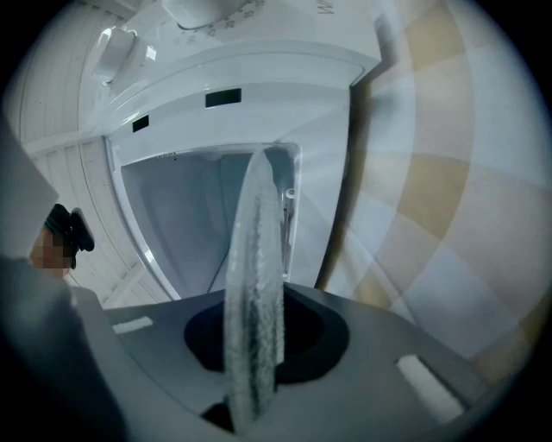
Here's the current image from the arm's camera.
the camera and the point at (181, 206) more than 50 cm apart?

No

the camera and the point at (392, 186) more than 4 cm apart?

Yes

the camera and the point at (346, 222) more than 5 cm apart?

Yes

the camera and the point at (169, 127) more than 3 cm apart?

Yes

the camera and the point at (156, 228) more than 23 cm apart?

No

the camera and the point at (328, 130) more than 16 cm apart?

No

